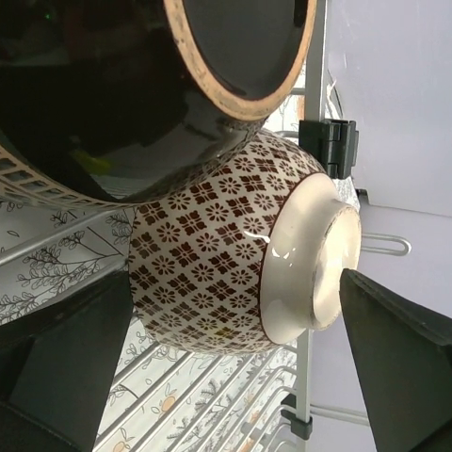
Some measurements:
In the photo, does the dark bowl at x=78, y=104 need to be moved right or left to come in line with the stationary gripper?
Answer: Right.
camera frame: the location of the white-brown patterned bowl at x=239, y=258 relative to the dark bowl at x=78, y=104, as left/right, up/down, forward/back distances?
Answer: Right by 1.0in / down by 1.2in / forward by 2.7in.
